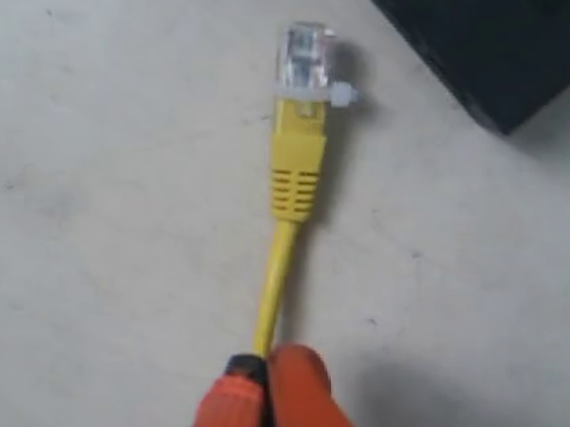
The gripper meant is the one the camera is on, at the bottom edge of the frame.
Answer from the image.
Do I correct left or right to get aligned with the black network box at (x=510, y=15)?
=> right
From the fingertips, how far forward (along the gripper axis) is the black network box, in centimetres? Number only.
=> 1.4
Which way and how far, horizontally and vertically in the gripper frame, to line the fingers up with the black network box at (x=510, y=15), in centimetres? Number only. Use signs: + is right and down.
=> [4.0, -6.8]
